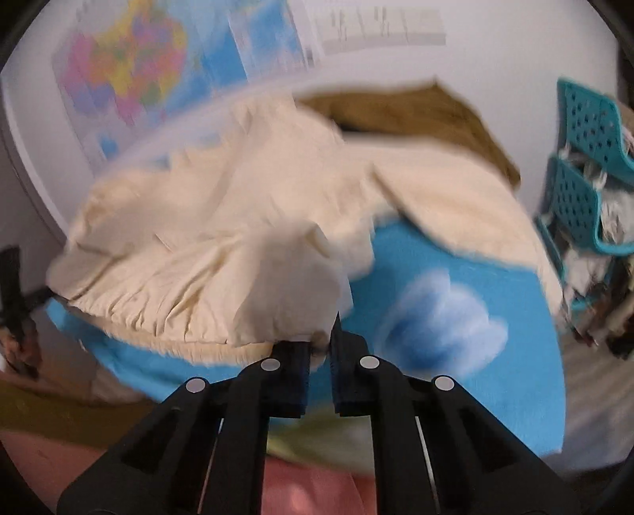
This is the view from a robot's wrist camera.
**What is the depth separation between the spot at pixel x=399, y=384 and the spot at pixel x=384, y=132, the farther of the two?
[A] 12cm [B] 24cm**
[B] 24cm

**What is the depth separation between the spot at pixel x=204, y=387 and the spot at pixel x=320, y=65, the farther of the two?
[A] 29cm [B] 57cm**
[A] 29cm

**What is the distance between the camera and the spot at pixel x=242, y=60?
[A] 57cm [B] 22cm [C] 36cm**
[C] 36cm

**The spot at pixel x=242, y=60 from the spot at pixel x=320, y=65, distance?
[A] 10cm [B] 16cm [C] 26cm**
[B] 16cm

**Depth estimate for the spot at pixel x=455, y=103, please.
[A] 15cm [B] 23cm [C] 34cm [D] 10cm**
[C] 34cm

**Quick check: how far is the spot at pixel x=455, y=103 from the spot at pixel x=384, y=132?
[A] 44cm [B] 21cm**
[B] 21cm

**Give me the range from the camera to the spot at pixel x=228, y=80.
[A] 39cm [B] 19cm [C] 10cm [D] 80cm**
[A] 39cm

